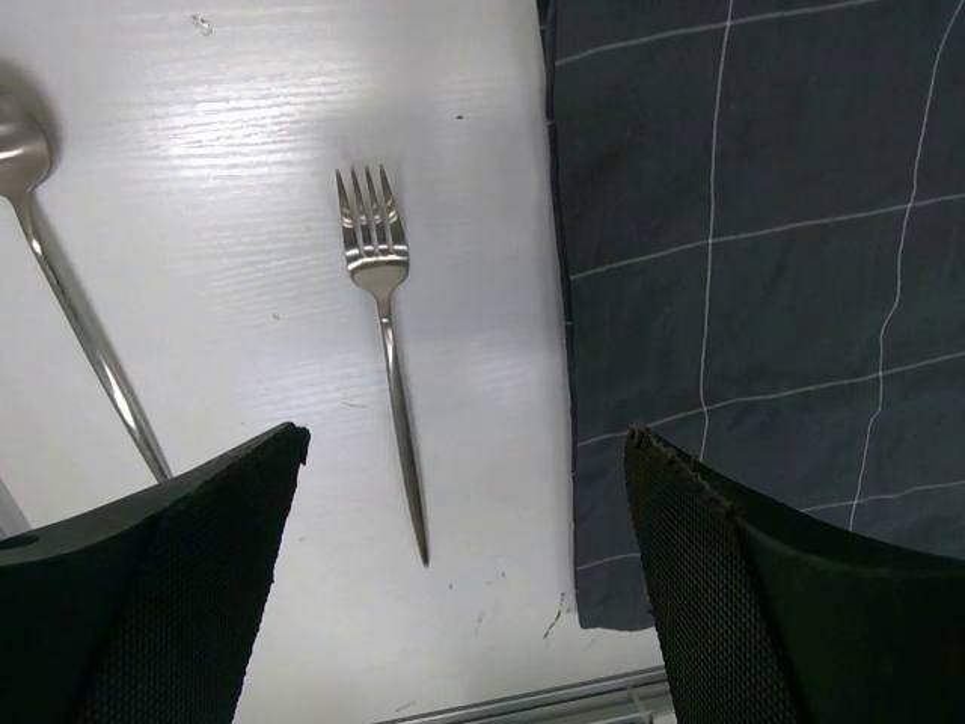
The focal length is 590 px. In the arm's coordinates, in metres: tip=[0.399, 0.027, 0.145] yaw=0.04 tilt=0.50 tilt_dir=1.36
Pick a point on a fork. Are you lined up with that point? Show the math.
Fork: pixel (377, 249)
Spot straight below the gripper: (433, 289)
Error right in the picture ≈ -0.023 m
Error up in the picture ≈ 0.020 m
Picture right, in the arm's axes = (cos(yaw), sin(yaw)) = (cos(0.04), sin(0.04)) = (0.999, 0.040)
Picture up, in the arm's axes = (-sin(yaw), cos(yaw)) = (-0.040, 0.999)
Move = error right × picture right + error up × picture up = -0.023 × (0.999, 0.040) + 0.020 × (-0.040, 0.999) = (-0.024, 0.019) m
New position = tip + move = (0.399, 0.027) + (-0.024, 0.019) = (0.375, 0.046) m
Length of the move = √((-0.024)² + 0.019²) = 0.031 m
Lined up (within 0.02 m)? 0.031 ≥ 0.02, so no
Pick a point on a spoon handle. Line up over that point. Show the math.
Spoon handle: pixel (92, 338)
Spot straight below the gripper: (433, 289)
Error right in the picture ≈ -0.152 m
Error up in the picture ≈ -0.017 m
Picture right, in the arm's axes = (cos(yaw), sin(yaw)) = (cos(0.04), sin(0.04)) = (0.999, 0.040)
Picture up, in the arm's axes = (-sin(yaw), cos(yaw)) = (-0.040, 0.999)
Move = error right × picture right + error up × picture up = -0.152 × (0.999, 0.040) + (-0.017) × (-0.040, 0.999) = (-0.151, -0.023) m
New position = tip + move = (0.399, 0.027) + (-0.151, -0.023) = (0.248, 0.004) m
Length of the move = √((-0.151)² + (-0.023)²) = 0.153 m
Lined up before the move (within 0.02 m)? 0.153 ≥ 0.02, so no
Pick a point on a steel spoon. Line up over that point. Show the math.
Steel spoon: pixel (24, 150)
Spot straight below the gripper: (433, 289)
Error right in the picture ≈ -0.151 m
Error up in the picture ≈ 0.062 m
Picture right, in the arm's axes = (cos(yaw), sin(yaw)) = (cos(0.04), sin(0.04)) = (0.999, 0.040)
Picture up, in the arm's axes = (-sin(yaw), cos(yaw)) = (-0.040, 0.999)
Move = error right × picture right + error up × picture up = -0.151 × (0.999, 0.040) + 0.062 × (-0.040, 0.999) = (-0.153, 0.056) m
New position = tip + move = (0.399, 0.027) + (-0.153, 0.056) = (0.246, 0.083) m
Length of the move = √((-0.153)² + 0.056²) = 0.163 m
Lined up before the move (within 0.02 m)? 0.163 ≥ 0.02, so no
